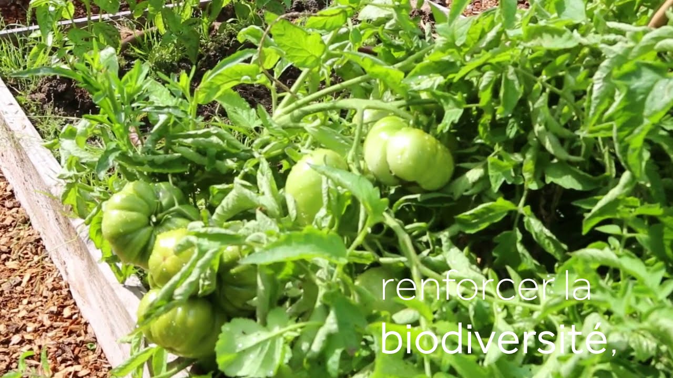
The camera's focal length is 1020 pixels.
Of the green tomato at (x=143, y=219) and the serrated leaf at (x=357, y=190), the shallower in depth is the serrated leaf.
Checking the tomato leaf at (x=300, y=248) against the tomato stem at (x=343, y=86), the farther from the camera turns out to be the tomato stem.
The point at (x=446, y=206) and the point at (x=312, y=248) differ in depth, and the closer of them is the point at (x=312, y=248).
